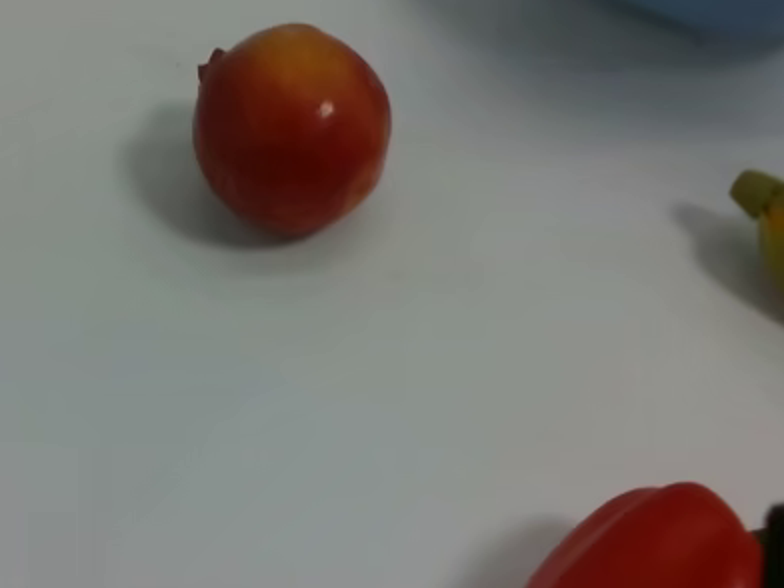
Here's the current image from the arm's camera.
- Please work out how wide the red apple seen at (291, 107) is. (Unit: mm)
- Around 71 millimeters across.
